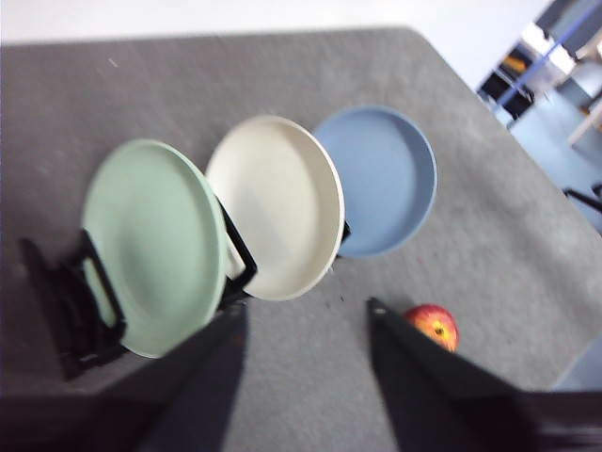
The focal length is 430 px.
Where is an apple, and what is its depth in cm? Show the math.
Pixel: (431, 319)
Endpoints: (414, 307), (458, 338)
Apparent size = sqrt((458 - 414)^2 + (338 - 307)^2) = 54 px
Real size: about 6.5 cm
Depth = focal length * real size / apparent size = 430 * 6.5 / 54 = 51.8 cm
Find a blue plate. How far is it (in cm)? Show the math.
Pixel: (381, 154)
Endpoints: (366, 106), (395, 246)
Apparent size = sqrt((395 - 366)^2 + (246 - 106)^2) = 143 px
Real size: about 18.5 cm
Depth = focal length * real size / apparent size = 430 * 18.5 / 143 = 55.6 cm
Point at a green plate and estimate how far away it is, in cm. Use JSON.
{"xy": [153, 220], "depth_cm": 42.8}
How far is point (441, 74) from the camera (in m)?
1.014
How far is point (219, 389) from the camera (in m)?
0.102
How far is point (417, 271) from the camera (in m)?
0.649
